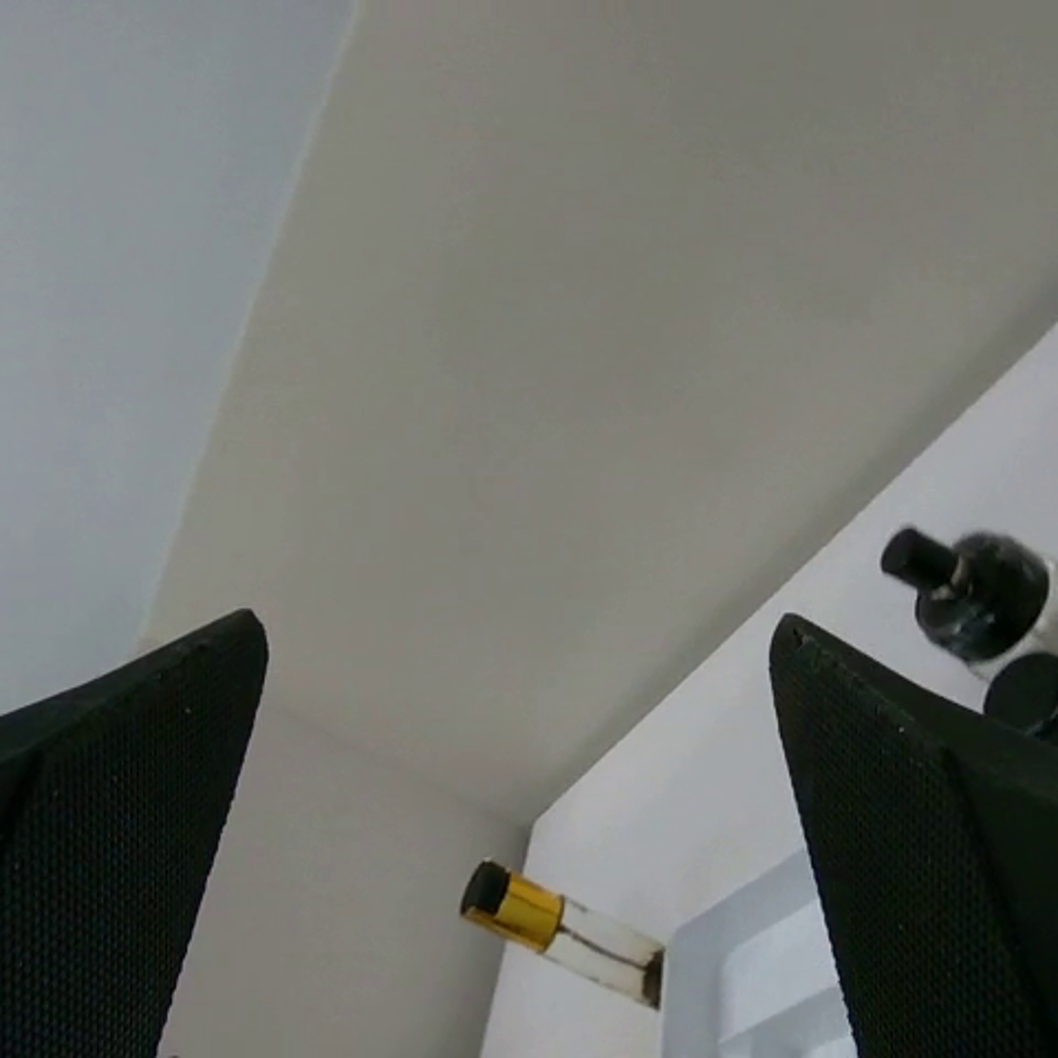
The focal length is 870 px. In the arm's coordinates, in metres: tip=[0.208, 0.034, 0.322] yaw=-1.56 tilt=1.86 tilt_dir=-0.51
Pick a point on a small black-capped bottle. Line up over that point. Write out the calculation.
Small black-capped bottle: at (992, 600)
Going straight down, the gripper lands: right of the picture
Error right in the picture ≈ 0.033 m, after correcting for the viewing angle (in raw pixels, the point is left of the landing spot)
Error up in the picture ≈ 0.207 m
Picture right, in the arm's axes = (cos(yaw), sin(yaw)) = (cos(-1.56), sin(-1.56)) = (0.011, -1.000)
Picture up, in the arm's axes = (-sin(yaw), cos(yaw)) = (1.000, 0.011)
Move = error right × picture right + error up × picture up = 0.033 × (0.011, -1.000) + 0.207 × (1.000, 0.011) = (0.207, -0.031) m
Target = tip + move = (0.208, 0.034) + (0.207, -0.031) = (0.415, 0.003) m
Length of the move = √(0.207² + (-0.031)²) = 0.209 m
Lined up already (within 0.02 m)? 0.209 ≥ 0.02, so no
